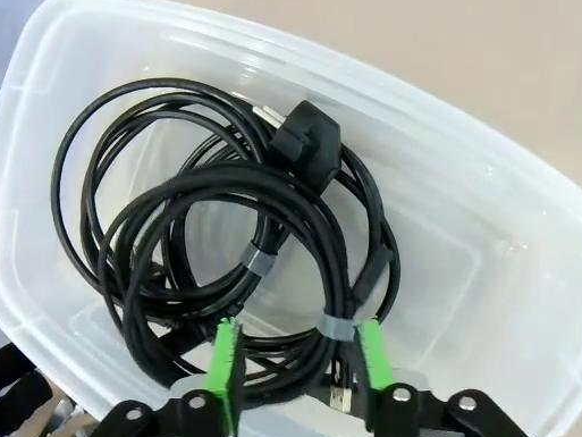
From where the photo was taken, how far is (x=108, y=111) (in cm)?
26.5

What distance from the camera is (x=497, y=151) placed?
132mm

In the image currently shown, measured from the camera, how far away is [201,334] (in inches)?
9.46

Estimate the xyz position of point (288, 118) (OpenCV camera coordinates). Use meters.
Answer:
(-0.001, -0.050, 0.201)

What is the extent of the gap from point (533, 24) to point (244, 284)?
0.246 meters

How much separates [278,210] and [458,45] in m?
0.156

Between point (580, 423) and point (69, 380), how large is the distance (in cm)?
36.0

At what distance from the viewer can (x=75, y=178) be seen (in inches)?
10.63

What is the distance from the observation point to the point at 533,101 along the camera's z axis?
221 millimetres

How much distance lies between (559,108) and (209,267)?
257 mm

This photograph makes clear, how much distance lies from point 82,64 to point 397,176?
207 millimetres

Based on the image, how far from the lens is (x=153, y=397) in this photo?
0.714 ft

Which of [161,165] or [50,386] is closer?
[161,165]

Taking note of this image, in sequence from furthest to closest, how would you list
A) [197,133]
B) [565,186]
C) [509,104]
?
[197,133]
[509,104]
[565,186]

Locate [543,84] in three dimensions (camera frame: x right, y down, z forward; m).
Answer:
(0.160, -0.087, 0.218)

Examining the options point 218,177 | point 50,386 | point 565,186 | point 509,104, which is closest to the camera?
point 565,186

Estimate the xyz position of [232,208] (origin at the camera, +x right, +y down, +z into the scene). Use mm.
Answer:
(-39, -7, 267)

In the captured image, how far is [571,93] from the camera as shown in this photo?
0.213 m

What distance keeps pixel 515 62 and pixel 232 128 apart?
18.5 centimetres

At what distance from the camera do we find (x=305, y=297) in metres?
0.264

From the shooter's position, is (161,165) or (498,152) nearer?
(498,152)

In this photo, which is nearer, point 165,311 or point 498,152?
point 498,152

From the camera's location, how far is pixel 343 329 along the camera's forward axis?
0.648 feet
